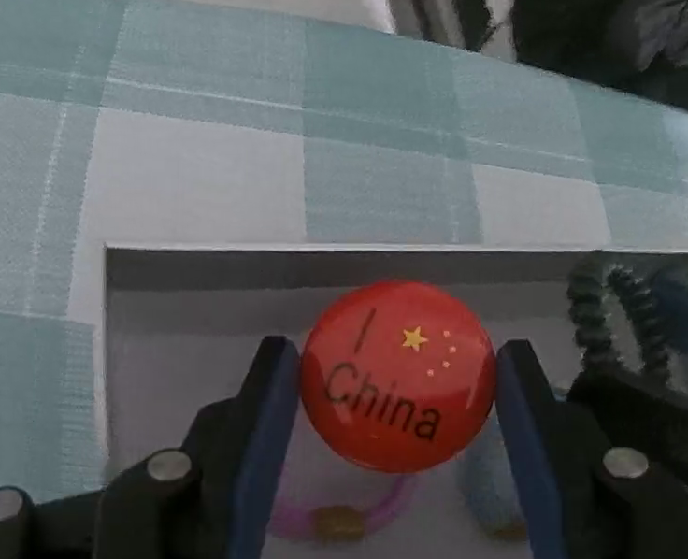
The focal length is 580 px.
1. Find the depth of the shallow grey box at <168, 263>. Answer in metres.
0.113 m
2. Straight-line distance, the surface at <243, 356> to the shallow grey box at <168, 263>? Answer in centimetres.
5.6 cm
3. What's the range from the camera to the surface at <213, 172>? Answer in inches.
7.3 in
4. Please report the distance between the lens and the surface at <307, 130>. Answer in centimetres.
20.5 cm
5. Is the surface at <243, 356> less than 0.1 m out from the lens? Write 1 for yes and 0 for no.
0
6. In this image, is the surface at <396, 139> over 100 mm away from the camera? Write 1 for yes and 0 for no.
1
